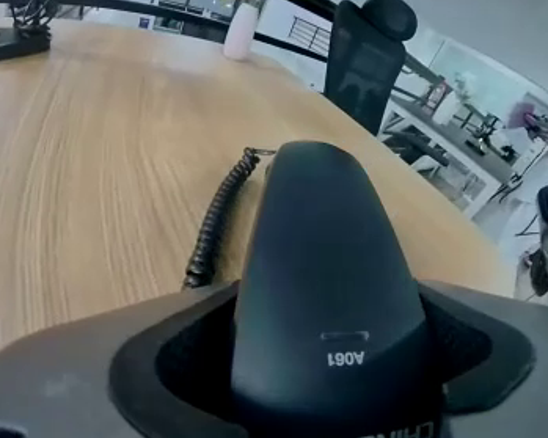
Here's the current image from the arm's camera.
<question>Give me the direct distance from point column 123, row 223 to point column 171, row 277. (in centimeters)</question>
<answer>approx 4.7cm</answer>
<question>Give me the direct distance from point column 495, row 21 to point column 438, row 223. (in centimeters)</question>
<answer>approx 479.5cm</answer>
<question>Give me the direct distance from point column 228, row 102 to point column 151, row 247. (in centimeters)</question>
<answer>approx 23.7cm</answer>
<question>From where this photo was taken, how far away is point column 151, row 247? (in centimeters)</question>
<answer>It's 14.2cm away.</answer>
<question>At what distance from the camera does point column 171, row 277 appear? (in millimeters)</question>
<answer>I'd estimate 135mm.</answer>
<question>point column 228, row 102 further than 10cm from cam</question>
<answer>Yes.</answer>
